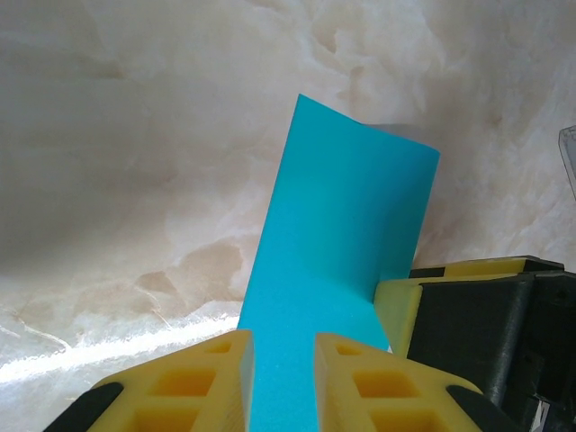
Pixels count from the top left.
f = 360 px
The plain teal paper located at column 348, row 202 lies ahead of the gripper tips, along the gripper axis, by 8.8 cm.
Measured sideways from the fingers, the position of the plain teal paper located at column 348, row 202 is 3.1 cm to the right.
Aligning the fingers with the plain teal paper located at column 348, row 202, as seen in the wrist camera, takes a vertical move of 0.5 cm up.
